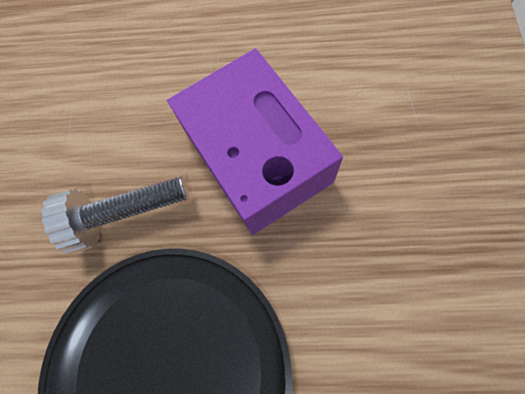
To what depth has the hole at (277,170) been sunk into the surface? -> about 0.04 meters
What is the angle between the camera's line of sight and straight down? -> about 18°
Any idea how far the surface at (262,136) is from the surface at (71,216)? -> about 0.15 meters
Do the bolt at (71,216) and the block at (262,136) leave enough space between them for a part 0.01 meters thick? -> yes
